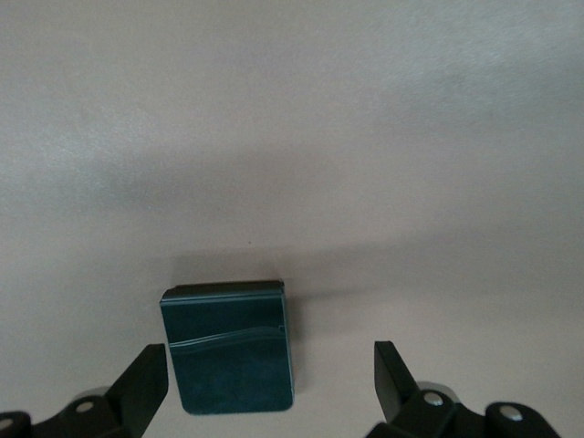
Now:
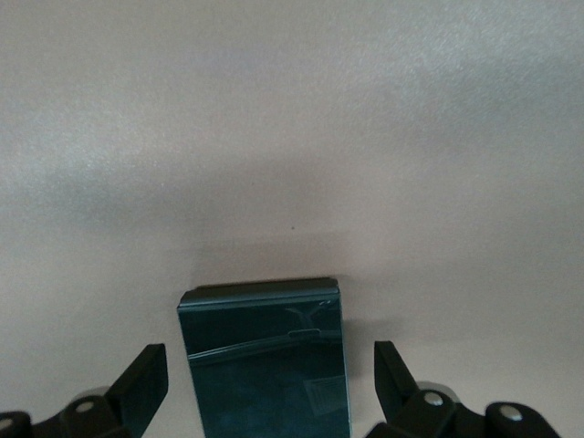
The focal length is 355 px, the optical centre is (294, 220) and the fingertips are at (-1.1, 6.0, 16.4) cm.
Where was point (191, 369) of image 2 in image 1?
[171, 355]
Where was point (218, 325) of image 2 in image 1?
[193, 318]
